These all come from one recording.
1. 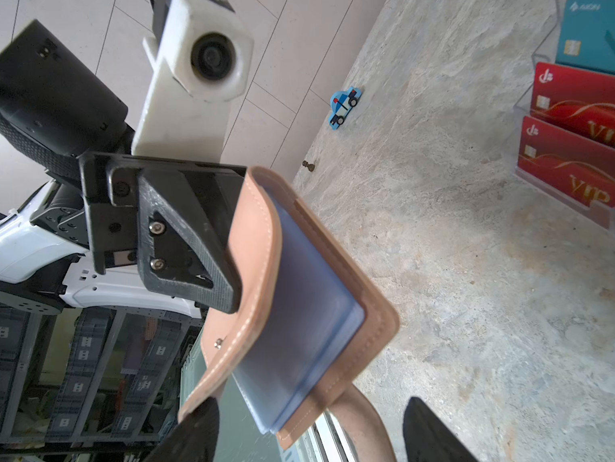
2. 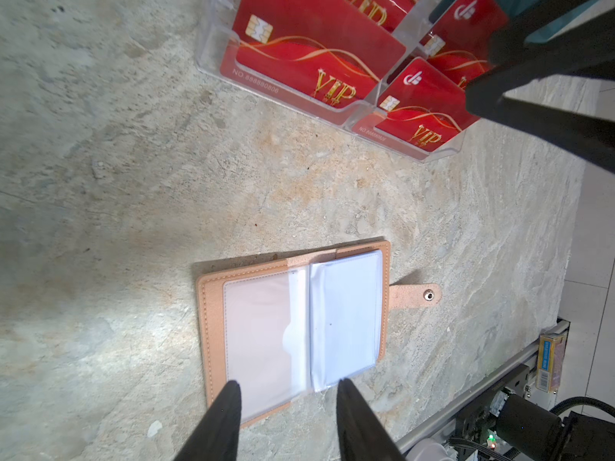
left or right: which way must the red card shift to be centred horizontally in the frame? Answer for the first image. Left.
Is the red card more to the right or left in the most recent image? Right.
